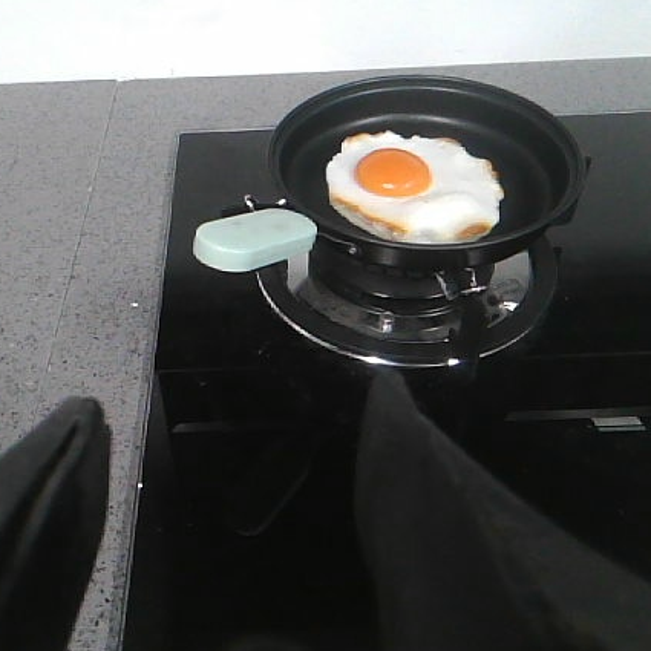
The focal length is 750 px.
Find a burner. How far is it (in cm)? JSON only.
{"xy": [374, 327], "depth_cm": 40.7}
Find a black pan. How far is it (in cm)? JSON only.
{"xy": [500, 124], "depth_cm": 43.7}
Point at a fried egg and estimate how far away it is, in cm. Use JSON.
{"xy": [418, 189], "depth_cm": 39.7}
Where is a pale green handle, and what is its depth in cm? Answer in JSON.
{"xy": [244, 242], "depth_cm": 31.0}
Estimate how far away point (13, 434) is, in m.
0.383
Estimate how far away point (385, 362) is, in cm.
39.5
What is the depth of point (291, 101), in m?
0.623
